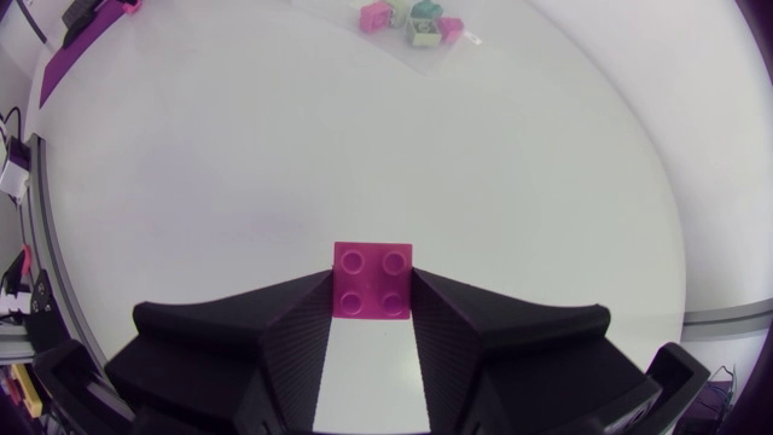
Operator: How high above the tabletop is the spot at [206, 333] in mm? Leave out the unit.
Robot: 179
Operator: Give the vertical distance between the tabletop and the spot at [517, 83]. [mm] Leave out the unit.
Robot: 0
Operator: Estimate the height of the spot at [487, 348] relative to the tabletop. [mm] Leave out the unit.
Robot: 183
